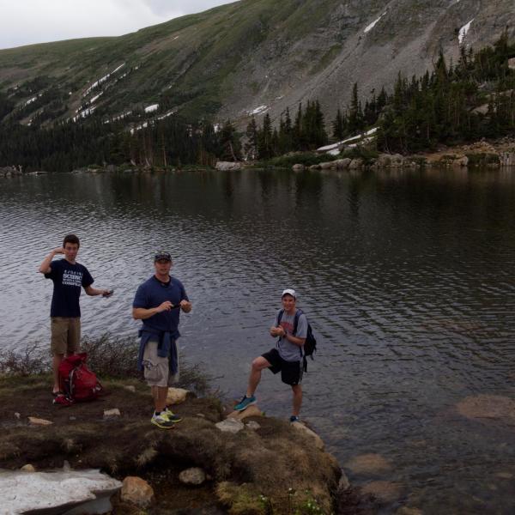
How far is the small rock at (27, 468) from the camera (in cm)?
809.4
